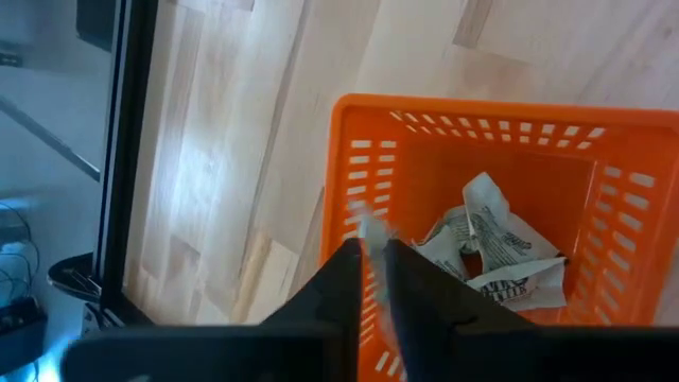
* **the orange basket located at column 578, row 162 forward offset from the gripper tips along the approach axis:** 46 mm
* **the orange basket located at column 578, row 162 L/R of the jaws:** right
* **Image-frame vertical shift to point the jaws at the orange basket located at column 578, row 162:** up
